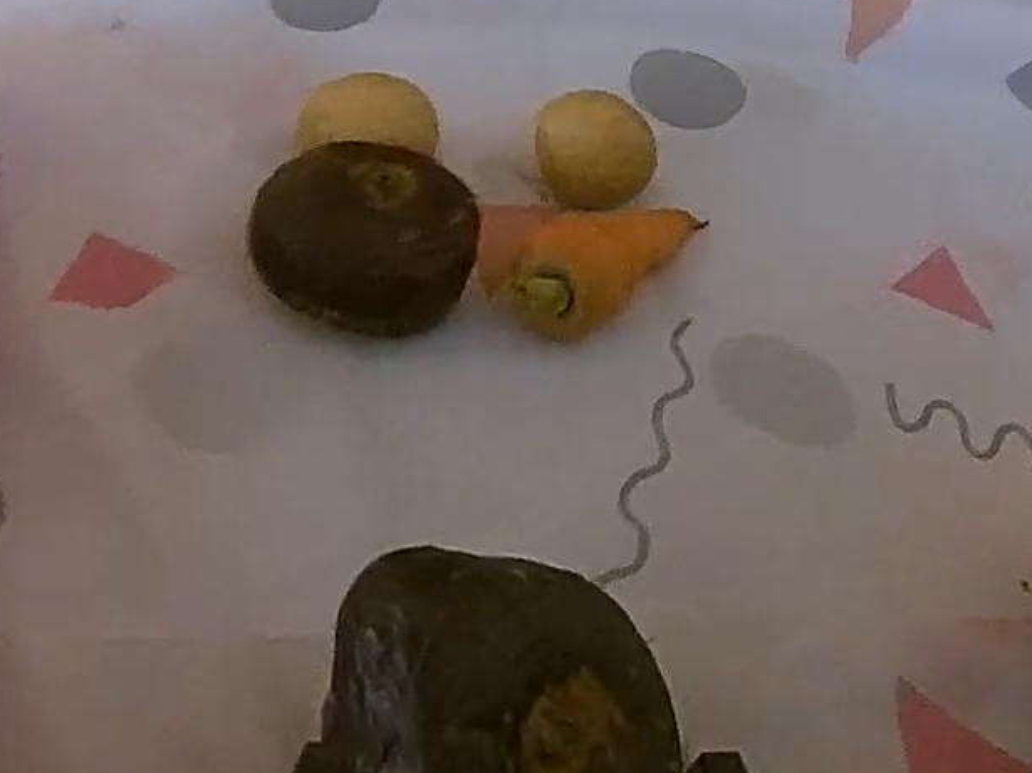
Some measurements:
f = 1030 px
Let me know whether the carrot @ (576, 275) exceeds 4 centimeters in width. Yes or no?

no

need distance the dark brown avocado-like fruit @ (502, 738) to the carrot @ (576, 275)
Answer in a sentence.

From the dark brown avocado-like fruit @ (502, 738) to the carrot @ (576, 275) it is 10.2 centimeters.

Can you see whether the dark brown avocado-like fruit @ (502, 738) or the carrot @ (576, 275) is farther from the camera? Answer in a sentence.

Seen from the camera, of the dark brown avocado-like fruit @ (502, 738) and the carrot @ (576, 275) the further one is the carrot.

